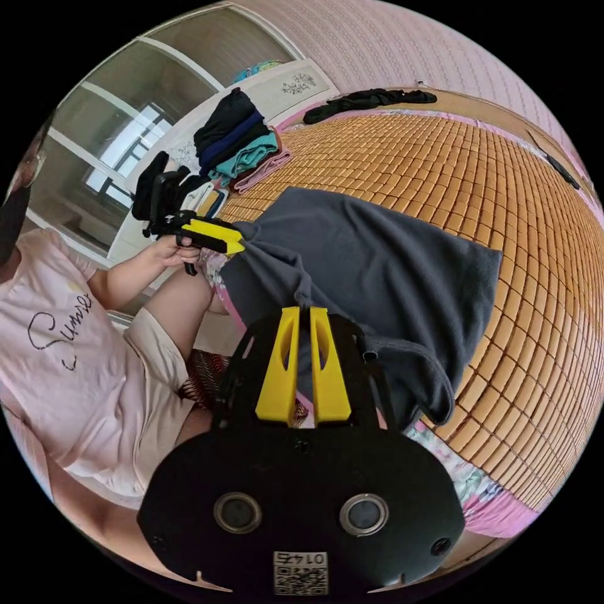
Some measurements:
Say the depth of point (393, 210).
21.7 cm
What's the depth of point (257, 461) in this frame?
3.9 cm
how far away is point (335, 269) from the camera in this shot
23.9 cm
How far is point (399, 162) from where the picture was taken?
26.0 cm
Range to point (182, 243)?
22.8 cm
